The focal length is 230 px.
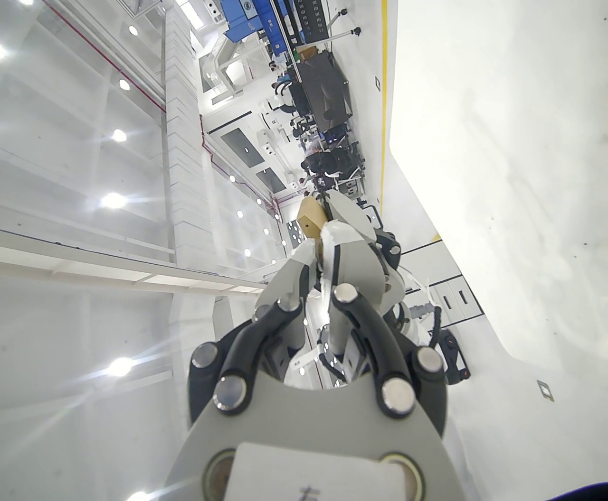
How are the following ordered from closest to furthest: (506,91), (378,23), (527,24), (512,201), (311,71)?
1. (527,24)
2. (506,91)
3. (512,201)
4. (378,23)
5. (311,71)

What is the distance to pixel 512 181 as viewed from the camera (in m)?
0.273

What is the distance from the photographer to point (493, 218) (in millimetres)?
339

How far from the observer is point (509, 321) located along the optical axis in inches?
15.94

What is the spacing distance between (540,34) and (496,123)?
4.16 inches

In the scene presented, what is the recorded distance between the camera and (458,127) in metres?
0.335

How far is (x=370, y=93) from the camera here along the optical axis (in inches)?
105.00

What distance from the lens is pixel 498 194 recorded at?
309 millimetres

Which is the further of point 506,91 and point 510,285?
point 510,285

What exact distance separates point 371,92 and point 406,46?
8.997 feet

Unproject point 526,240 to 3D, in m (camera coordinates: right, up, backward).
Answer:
(0.291, -0.004, -0.288)

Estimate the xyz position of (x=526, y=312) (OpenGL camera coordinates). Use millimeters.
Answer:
(349, -119, -341)

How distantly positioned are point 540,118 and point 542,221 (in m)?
0.117

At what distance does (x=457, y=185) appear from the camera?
1.324 ft

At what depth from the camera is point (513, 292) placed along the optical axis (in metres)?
0.361

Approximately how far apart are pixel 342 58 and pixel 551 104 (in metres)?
3.908

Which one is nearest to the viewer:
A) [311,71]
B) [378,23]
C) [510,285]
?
[510,285]

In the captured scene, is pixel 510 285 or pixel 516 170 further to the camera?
pixel 510 285

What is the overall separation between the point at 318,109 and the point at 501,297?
156.90 inches

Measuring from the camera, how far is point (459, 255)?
50.6cm

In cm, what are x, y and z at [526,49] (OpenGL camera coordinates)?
(19.8, 17.1, -18.4)

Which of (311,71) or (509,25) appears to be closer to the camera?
(509,25)

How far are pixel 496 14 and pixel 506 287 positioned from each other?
1.261 ft
